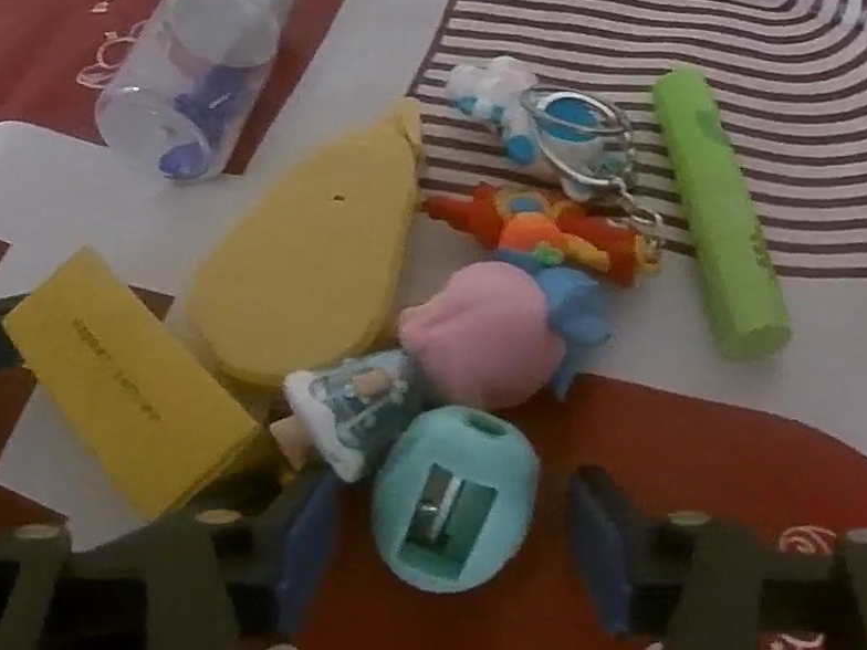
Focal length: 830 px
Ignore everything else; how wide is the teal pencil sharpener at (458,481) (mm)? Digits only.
29

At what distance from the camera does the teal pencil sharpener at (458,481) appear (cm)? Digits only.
15

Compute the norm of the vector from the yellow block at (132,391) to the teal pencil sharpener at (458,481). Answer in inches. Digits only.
3

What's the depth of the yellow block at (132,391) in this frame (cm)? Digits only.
16

